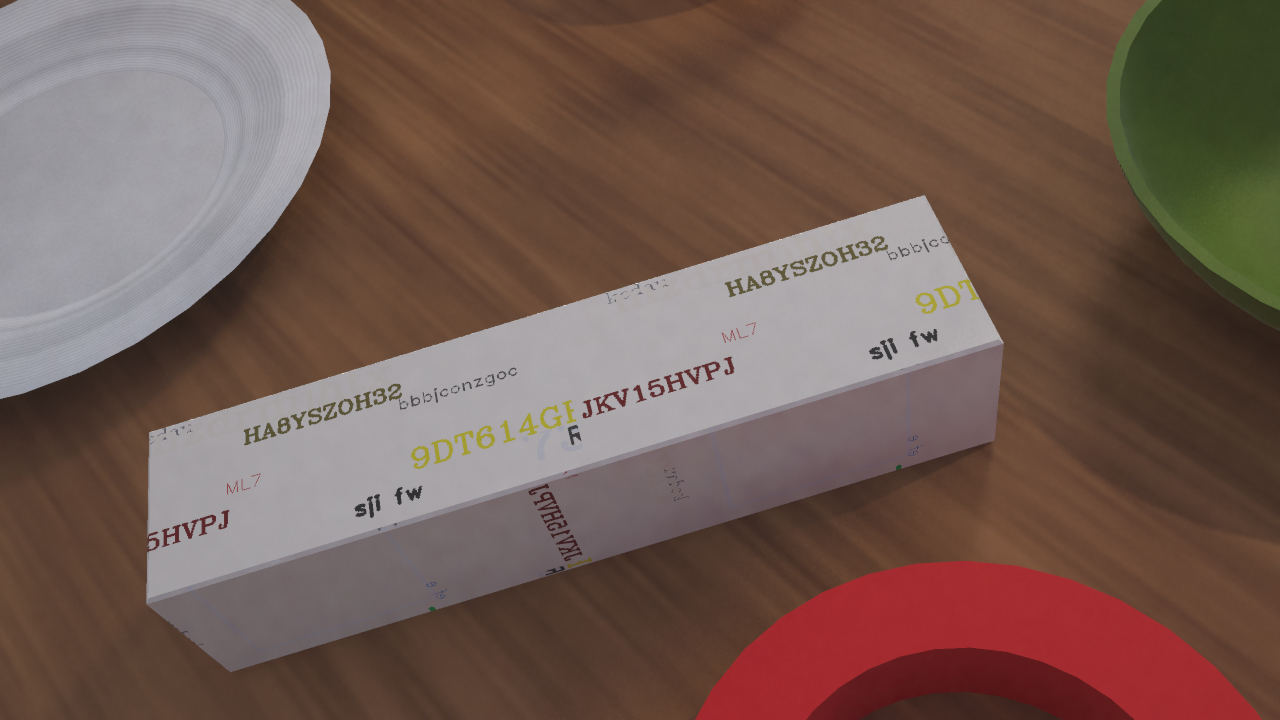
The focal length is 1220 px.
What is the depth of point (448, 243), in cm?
35.1
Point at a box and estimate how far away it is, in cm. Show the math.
Position in the image: (569, 436)
Edges: (147, 565), (985, 309)
Span in pixels = √((985 − 147)² + (565 − 309)²) = 876 px
Actual span ≈ 18.4 cm
Distance = focal length × actual span ÷ span in pixels = 1220 × 18.4 ÷ 876 = 25.6 cm
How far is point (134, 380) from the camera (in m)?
0.343
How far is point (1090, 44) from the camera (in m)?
0.350
